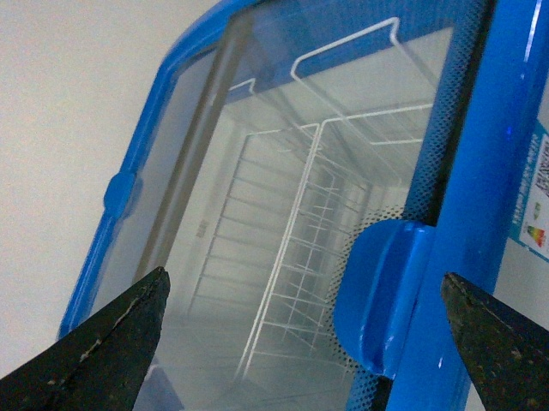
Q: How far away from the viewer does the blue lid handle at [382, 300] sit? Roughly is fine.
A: 6 in
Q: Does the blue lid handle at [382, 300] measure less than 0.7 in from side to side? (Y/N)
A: N
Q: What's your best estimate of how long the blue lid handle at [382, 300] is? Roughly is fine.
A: 3 in
